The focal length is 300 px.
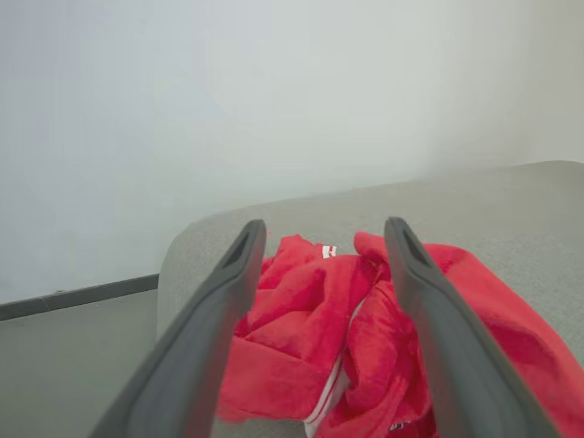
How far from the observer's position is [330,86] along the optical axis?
2.409ft

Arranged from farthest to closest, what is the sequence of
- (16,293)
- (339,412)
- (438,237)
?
1. (16,293)
2. (438,237)
3. (339,412)

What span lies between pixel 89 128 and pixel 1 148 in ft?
0.546

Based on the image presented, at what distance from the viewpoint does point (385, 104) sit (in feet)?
2.605

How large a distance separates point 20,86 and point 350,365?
745 mm

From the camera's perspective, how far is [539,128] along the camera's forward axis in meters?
0.991

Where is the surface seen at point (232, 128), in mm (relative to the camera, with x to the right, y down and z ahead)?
(-136, -209, 725)

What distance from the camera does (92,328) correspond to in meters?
0.781

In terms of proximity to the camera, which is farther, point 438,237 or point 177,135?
point 177,135

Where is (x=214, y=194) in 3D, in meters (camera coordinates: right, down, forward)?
(-0.197, -0.060, 0.792)

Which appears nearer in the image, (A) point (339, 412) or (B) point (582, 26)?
(A) point (339, 412)

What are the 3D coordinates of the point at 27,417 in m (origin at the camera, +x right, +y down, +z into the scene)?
(-0.540, 0.401, 0.585)

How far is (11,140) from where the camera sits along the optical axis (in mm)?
611

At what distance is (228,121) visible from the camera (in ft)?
2.345

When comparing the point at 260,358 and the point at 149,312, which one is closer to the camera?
the point at 260,358

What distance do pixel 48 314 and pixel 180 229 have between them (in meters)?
0.430

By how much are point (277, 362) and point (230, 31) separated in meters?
0.659

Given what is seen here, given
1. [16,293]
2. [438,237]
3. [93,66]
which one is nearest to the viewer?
[438,237]

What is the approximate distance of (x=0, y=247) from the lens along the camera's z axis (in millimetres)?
691

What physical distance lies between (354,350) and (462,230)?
35.3 cm

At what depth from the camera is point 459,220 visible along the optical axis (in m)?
0.459

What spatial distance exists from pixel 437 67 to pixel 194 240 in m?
0.747

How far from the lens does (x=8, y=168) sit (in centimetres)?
62.9
